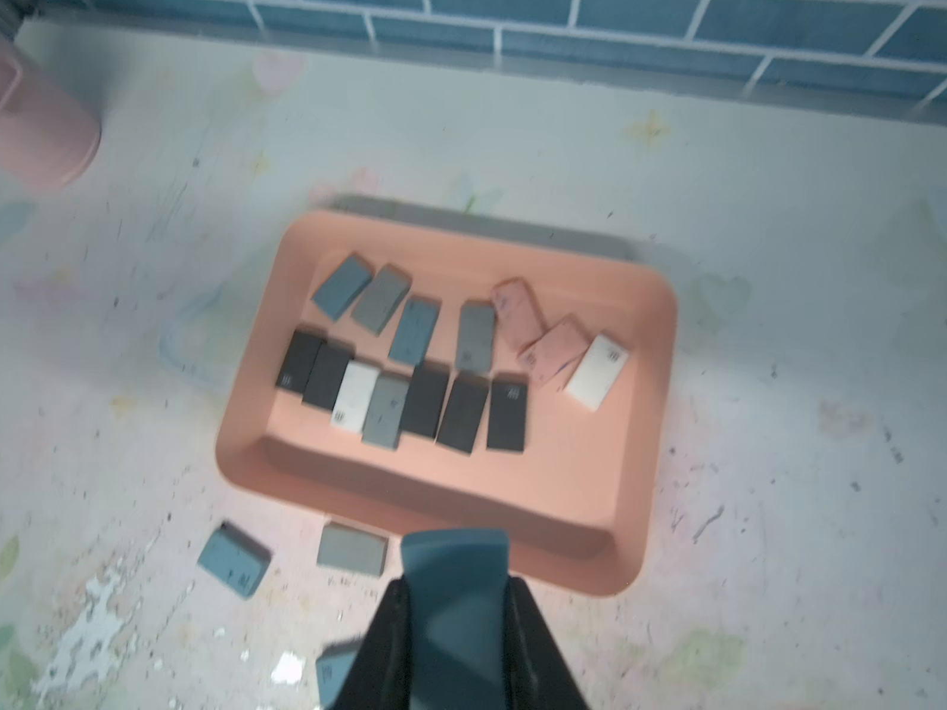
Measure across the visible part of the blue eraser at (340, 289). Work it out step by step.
Real size ≈ 4.7 cm
Endpoints: (322, 310), (365, 263)
Size in pixels = √((365 − 322)² + (310 − 263)²) = 64 px
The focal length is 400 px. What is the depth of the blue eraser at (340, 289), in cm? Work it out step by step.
Distance = focal length × real size ÷ size in pixels = 400 × 4.7 ÷ 64 = 29.4 cm
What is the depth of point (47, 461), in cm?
32.2
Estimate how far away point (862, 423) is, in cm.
26.1
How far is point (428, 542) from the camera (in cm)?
8.6
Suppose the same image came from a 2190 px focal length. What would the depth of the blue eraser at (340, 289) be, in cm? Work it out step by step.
Distance = focal length × real size ÷ size in pixels = 2190 × 4.7 ÷ 64 = 160.8 cm
